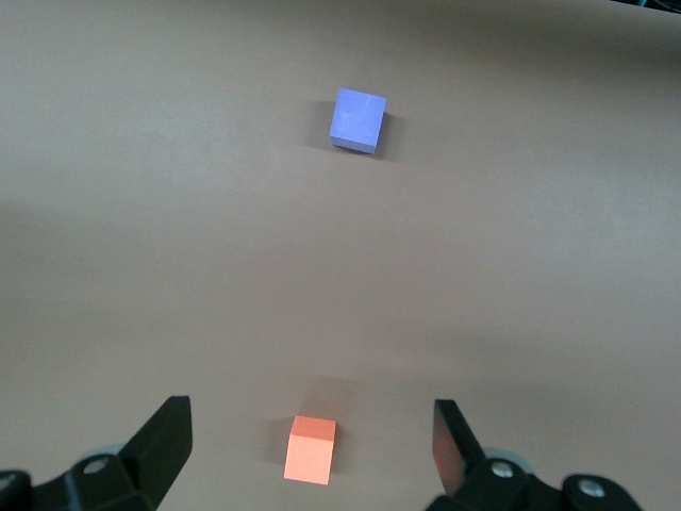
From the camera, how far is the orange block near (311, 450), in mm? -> around 552 millimeters
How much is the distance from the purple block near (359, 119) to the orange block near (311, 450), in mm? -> around 438 millimeters
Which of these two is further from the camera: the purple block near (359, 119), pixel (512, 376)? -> pixel (512, 376)
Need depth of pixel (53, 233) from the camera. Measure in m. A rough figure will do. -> around 0.58 meters
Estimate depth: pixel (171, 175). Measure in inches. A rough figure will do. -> around 23 inches
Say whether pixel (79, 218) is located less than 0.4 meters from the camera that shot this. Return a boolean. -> false
